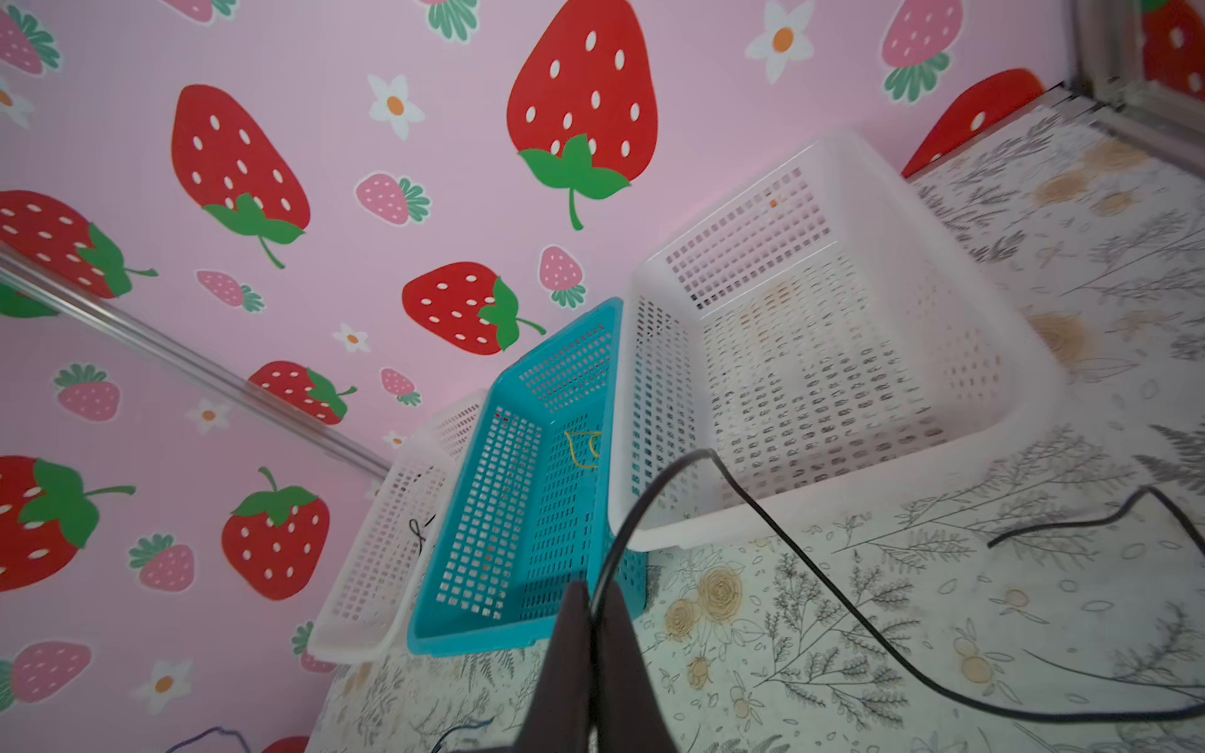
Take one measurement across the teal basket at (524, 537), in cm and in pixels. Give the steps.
Actual span ≈ 35.9 cm
Edges: (485, 651), (609, 300)
Span in the image = √((609 - 485)² + (651 - 300)²) = 372 px
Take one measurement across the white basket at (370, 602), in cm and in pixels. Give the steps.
Actual span ≈ 37.1 cm
Edges: (349, 663), (429, 421)
Span in the image = √((429 - 349)² + (663 - 421)²) = 255 px
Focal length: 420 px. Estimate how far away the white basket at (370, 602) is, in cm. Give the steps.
Depth = focal length × actual span / span in the image = 420 × 37.1 / 255 = 61.1 cm
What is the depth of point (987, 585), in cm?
23.9
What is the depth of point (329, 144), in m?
0.51
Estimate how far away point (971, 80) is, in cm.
41.0
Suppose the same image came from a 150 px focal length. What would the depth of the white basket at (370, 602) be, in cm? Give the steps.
Depth = focal length × actual span / span in the image = 150 × 37.1 / 255 = 21.8 cm
